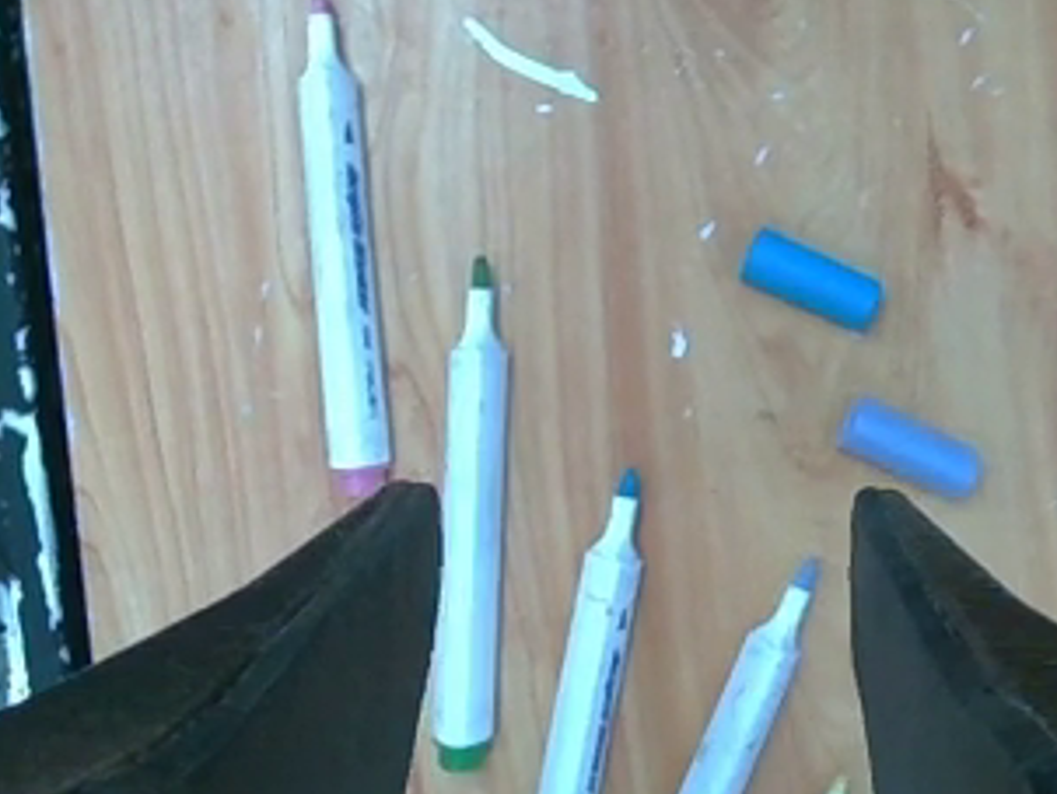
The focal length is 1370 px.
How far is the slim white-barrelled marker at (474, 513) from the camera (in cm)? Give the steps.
True size ~ 11.0 cm
Edges: (461, 768), (487, 265)
Apparent size = sqrt((487 - 461)**2 + (768 - 265)**2) = 504 px
Depth = focal length * true size / apparent size = 1370 * 11.0 / 504 = 29.9 cm
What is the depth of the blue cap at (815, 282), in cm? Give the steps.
True size ~ 3.2 cm
Edges: (746, 250), (876, 311)
Apparent size = sqrt((876 - 746)**2 + (311 - 250)**2) = 144 px
Depth = focal length * true size / apparent size = 1370 * 3.2 / 144 = 30.4 cm
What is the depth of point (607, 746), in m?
0.307
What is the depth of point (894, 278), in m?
0.312
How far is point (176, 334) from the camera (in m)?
0.302
